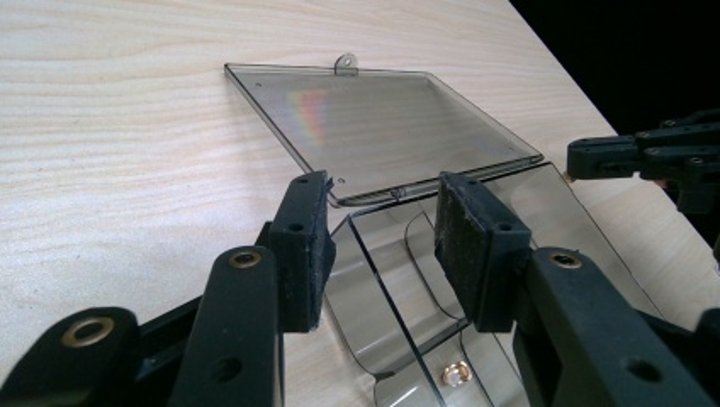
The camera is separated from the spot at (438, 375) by 180 mm.
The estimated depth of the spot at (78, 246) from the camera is 136 mm.
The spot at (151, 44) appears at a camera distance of 199 mm.
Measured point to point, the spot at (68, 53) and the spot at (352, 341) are 190 mm apart.
